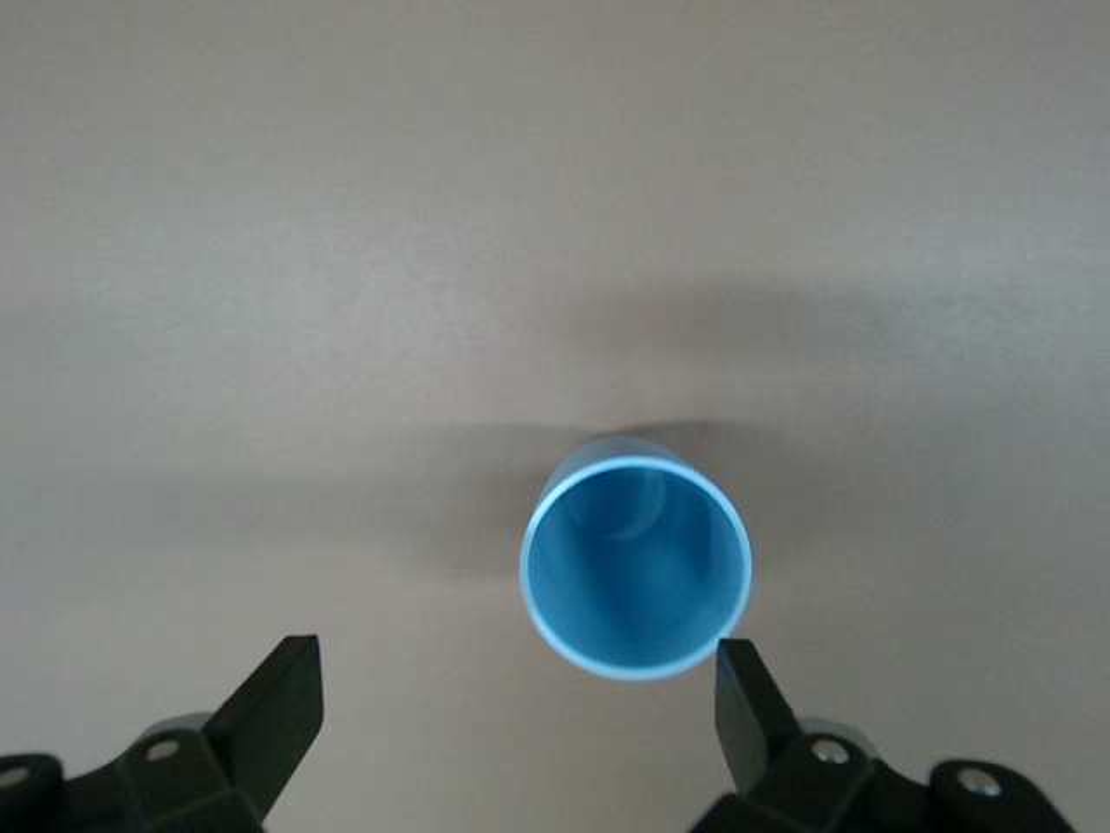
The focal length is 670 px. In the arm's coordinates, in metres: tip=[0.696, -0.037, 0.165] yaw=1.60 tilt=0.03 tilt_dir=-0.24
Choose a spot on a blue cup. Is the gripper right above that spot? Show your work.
Blue cup: at (633, 550)
Going straight down, the gripper lands at: (530, 596)
Offset right in the picture ≈ 0.044 m
Offset up in the picture ≈ -0.016 m (measured in the arm's xy plane; from this camera angle, the point appears above the landing spot)
Picture right, in the arm's axes = (cos(yaw), sin(yaw)) = (cos(1.60), sin(1.60)) = (-0.029, 1.000)
Picture up, in the arm's axes = (-sin(yaw), cos(yaw)) = (-1.000, -0.029)
Move = offset right × picture right + offset up × picture up = 0.044 × (-0.029, 1.000) + (-0.016) × (-1.000, -0.029) = (0.015, 0.044) m
Goal = tip + move = (0.696, -0.037) + (0.015, 0.044) = (0.711, 0.007) m
Length of the move = √(0.015² + 0.044²) = 0.046 m
Lined up (within 0.02 m)? 0.046 ≥ 0.02, so no
